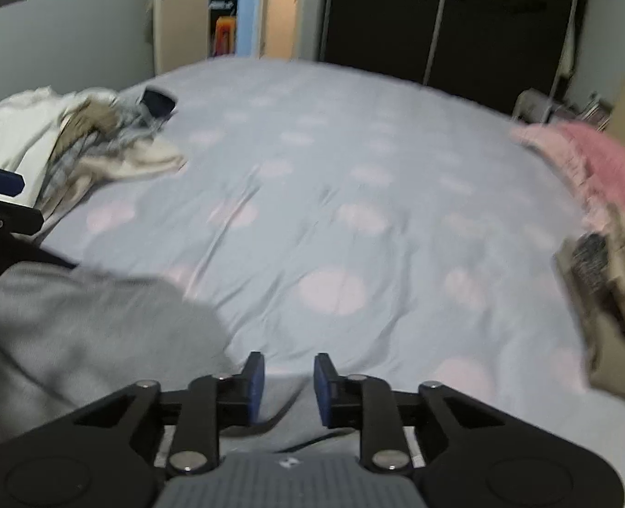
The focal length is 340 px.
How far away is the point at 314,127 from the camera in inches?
29.24

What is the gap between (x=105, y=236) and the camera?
38.6cm

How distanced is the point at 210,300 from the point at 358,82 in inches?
45.88

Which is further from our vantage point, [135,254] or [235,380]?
[135,254]

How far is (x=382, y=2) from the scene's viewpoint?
1.84 metres

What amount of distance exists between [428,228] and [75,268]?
47.1cm

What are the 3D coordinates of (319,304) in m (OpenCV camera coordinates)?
(0.008, 0.052, 0.352)

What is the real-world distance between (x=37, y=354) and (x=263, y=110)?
74.4cm

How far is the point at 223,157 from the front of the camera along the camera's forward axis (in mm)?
578

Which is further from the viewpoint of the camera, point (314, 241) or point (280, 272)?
point (314, 241)

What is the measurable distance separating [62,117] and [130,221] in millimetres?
225

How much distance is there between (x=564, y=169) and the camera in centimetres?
86.4

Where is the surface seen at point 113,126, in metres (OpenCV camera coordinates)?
(-0.312, -0.211, 0.452)

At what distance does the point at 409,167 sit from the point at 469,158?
245mm

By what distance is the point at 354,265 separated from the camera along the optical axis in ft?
1.33

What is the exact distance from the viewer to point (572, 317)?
1.297 feet

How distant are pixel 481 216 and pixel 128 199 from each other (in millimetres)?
582

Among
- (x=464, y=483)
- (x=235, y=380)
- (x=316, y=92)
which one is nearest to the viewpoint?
(x=464, y=483)

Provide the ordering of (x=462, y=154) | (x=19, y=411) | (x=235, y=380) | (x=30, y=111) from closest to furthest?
1. (x=235, y=380)
2. (x=19, y=411)
3. (x=30, y=111)
4. (x=462, y=154)

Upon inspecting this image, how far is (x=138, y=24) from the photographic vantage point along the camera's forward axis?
151.8 centimetres

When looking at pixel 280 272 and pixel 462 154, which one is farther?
pixel 462 154

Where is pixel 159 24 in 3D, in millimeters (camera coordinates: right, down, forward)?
(-885, -1412, 1568)

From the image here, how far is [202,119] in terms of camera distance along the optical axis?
72.3 cm
